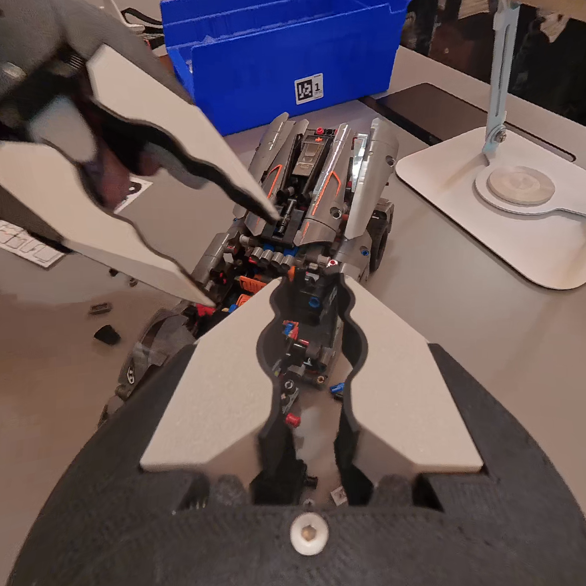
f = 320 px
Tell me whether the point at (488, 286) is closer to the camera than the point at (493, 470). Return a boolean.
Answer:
false
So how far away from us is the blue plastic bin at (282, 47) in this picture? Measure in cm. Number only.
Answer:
39.8
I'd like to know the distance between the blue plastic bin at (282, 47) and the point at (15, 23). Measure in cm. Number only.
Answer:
32.9
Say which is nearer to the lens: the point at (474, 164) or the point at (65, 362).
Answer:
point at (65, 362)
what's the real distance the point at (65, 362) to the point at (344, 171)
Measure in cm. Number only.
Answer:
26.4
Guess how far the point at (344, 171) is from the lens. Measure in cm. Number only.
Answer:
24.1
